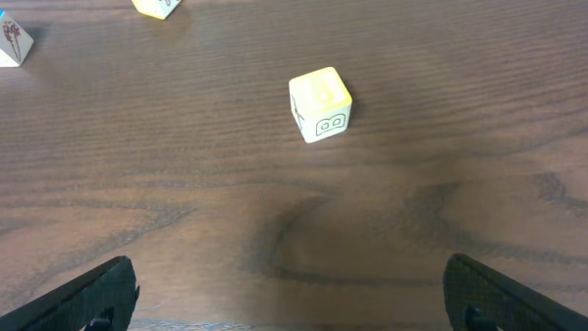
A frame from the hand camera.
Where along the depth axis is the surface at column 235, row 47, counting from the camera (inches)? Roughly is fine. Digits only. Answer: 10
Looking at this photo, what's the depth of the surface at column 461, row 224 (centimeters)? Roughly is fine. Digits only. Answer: 18
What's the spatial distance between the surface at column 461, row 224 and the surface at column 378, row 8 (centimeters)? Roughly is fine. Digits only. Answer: 18
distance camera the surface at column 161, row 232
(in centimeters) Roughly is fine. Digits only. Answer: 19
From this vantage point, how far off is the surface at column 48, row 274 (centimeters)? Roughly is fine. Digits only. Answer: 18
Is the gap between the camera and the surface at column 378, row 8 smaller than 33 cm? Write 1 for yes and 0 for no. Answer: 1
